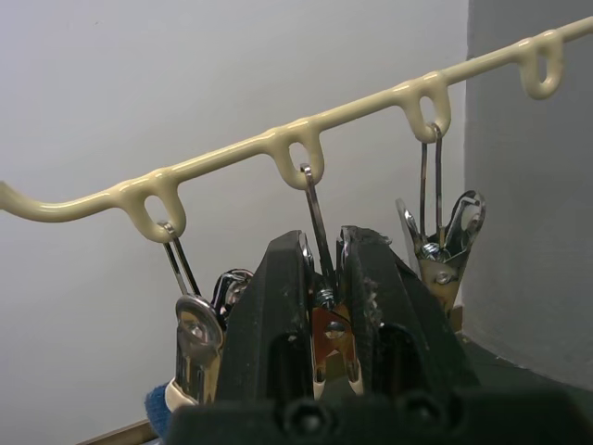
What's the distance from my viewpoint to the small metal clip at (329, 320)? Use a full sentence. The scene depth at the small metal clip at (329, 320) is 3.7 inches.
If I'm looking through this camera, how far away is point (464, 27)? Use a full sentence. The picture puts point (464, 27) at a depth of 31.7 inches.
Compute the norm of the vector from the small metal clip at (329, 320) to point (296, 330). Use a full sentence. The estimated distance from point (296, 330) to the small metal clip at (329, 320) is 1.2 inches.
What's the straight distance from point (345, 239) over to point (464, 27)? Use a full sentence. In the real scene, point (345, 239) and point (464, 27) are separated by 35.6 inches, point to point.
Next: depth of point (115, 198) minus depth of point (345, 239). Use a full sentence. The depth of point (115, 198) exceeds that of point (345, 239) by 0.8 inches.
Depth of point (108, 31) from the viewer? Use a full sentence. The depth of point (108, 31) is 25.5 inches.
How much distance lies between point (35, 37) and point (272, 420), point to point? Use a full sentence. The distance separating point (35, 37) and point (272, 420) is roughly 31.9 inches.
